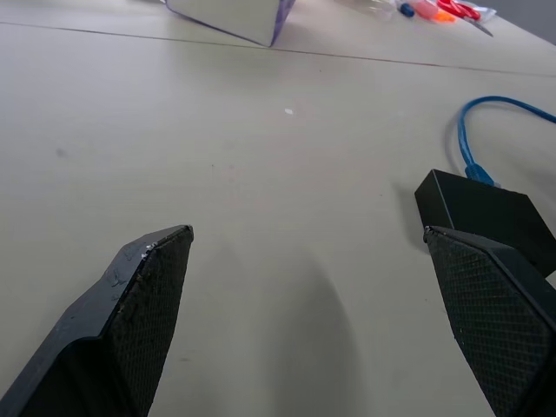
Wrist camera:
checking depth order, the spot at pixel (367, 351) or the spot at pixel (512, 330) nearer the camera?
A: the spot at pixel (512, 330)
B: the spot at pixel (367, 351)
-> A
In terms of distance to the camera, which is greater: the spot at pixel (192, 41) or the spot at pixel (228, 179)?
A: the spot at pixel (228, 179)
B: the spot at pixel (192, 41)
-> B
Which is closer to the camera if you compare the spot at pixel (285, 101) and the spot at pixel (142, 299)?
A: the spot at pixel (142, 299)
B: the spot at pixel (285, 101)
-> A
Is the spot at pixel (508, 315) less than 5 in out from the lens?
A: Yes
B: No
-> A
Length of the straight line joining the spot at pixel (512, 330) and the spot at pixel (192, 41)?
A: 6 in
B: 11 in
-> B
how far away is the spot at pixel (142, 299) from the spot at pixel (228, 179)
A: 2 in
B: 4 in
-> B
